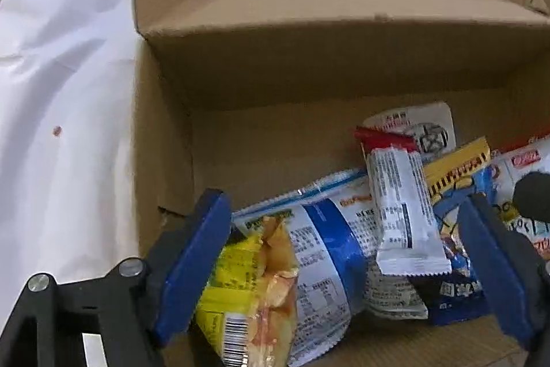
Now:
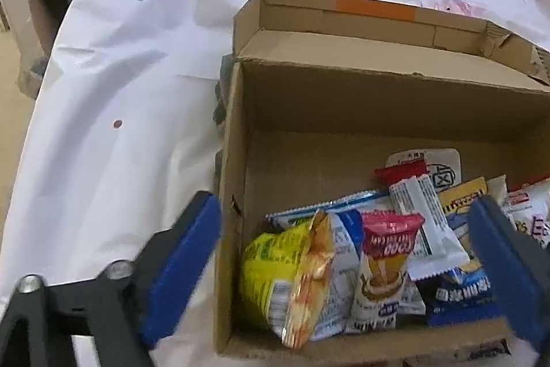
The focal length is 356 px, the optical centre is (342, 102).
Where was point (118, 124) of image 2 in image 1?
[57, 131]
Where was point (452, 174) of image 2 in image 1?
[444, 135]
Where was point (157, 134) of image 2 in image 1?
[98, 134]
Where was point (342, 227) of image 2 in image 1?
[311, 226]
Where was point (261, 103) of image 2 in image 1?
[190, 82]
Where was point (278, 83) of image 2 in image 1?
[201, 55]
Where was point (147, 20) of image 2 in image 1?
[79, 7]
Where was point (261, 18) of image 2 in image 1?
out of view
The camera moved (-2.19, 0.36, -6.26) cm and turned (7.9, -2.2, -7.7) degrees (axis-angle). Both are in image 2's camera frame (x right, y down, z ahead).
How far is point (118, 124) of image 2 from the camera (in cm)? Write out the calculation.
In image 1: (57, 131)
Lens distortion: too large to triangulate
Depth ≈ 31.9 cm
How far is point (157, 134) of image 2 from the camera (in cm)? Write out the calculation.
In image 1: (98, 134)
Lens distortion: too large to triangulate
Depth ≈ 32.7 cm
